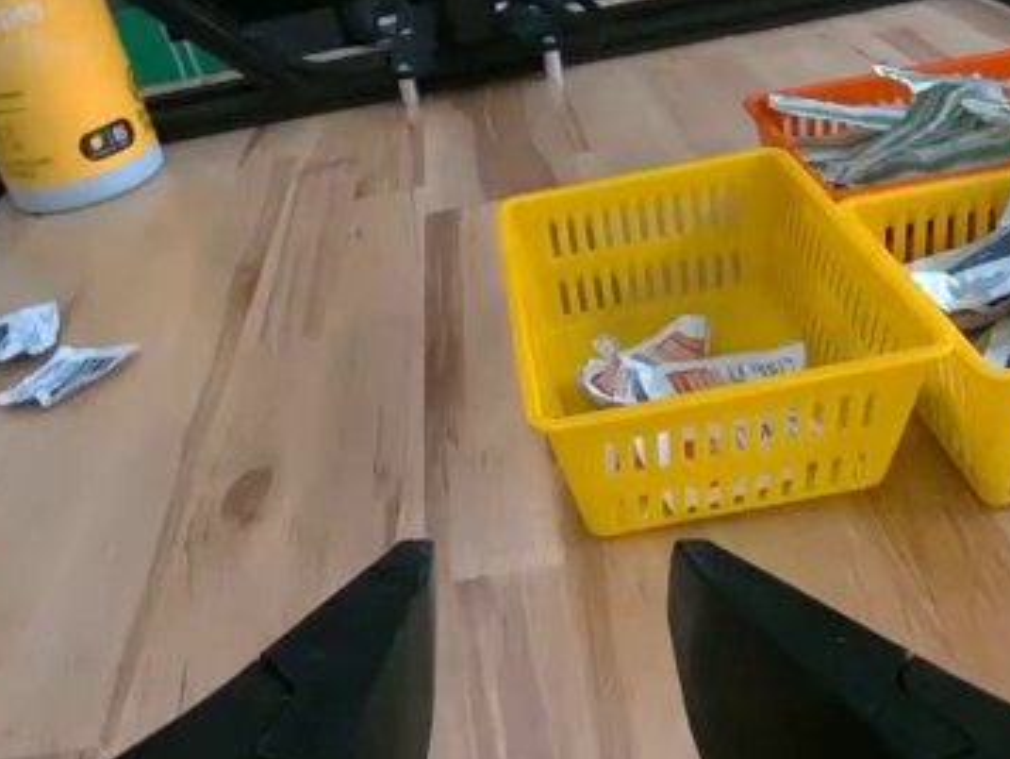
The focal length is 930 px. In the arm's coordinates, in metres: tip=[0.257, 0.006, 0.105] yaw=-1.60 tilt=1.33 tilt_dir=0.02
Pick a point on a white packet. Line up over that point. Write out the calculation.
White packet: at (18, 335)
Going straight down, the gripper lands: below the image
Offset right in the image ≈ -0.266 m
Offset up in the image ≈ 0.323 m
Image right, in the arm's axes = (cos(yaw), sin(yaw)) = (cos(-1.60), sin(-1.60)) = (-0.029, -1.000)
Image up, in the arm's axes = (-sin(yaw), cos(yaw)) = (1.000, -0.029)
Move = offset right × image right + offset up × image up = -0.266 × (-0.029, -1.000) + 0.323 × (1.000, -0.029) = (0.331, 0.257) m
New position = tip + move = (0.257, 0.006) + (0.331, 0.257) = (0.588, 0.263) m
Distance to move = √(0.331² + 0.257²) = 0.419 m
Lined up before moving (within 0.02 m)? 0.419 ≥ 0.02, so no
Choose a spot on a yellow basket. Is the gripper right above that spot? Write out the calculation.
Yellow basket: at (717, 236)
Going straight down, the gripper lands: below the image
Offset right in the image ≈ 0.069 m
Offset up in the image ≈ 0.265 m
Image right, in the arm's axes = (cos(yaw), sin(yaw)) = (cos(-1.60), sin(-1.60)) = (-0.029, -1.000)
Image up, in the arm's axes = (-sin(yaw), cos(yaw)) = (1.000, -0.029)
Move = offset right × image right + offset up × image up = 0.069 × (-0.029, -1.000) + 0.265 × (1.000, -0.029) = (0.263, -0.077) m
New position = tip + move = (0.257, 0.006) + (0.263, -0.077) = (0.520, -0.071) m
Distance to move = √(0.263² + (-0.077)²) = 0.274 m
Lined up (within 0.02 m)? 0.274 ≥ 0.02, so no
